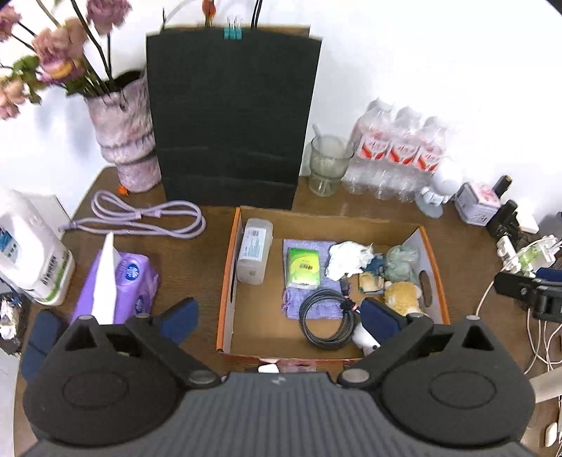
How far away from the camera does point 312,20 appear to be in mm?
315

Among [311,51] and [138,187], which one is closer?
[311,51]

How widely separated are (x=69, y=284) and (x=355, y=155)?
0.598m

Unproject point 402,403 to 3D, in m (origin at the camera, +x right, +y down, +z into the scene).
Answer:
(0.028, 0.038, 0.046)

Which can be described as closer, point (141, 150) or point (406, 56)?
point (406, 56)

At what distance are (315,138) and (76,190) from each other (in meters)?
0.741

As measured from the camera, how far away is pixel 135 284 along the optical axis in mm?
316

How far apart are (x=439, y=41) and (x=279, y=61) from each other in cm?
30.0

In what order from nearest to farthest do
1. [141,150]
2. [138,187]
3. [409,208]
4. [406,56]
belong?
[406,56], [141,150], [138,187], [409,208]

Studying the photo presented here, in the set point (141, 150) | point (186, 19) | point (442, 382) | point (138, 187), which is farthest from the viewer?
point (138, 187)

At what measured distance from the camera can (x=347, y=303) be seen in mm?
383

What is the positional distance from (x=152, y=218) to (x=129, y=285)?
190 mm

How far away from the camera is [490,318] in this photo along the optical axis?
1.321 feet

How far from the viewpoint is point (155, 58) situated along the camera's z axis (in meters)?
0.278

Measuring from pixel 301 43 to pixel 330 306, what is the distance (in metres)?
0.378

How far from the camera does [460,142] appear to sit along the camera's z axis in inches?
18.27

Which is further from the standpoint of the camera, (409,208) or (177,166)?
(409,208)

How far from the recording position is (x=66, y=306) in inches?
13.29

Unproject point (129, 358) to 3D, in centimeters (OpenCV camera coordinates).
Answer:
(-4.3, 3.5, 5.9)

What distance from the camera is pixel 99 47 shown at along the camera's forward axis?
22.6 cm

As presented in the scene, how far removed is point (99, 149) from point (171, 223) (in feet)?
1.091

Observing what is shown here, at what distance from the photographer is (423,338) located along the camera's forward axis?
7.7cm

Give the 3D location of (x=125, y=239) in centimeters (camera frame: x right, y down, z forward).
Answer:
(-29.3, 0.6, 43.4)
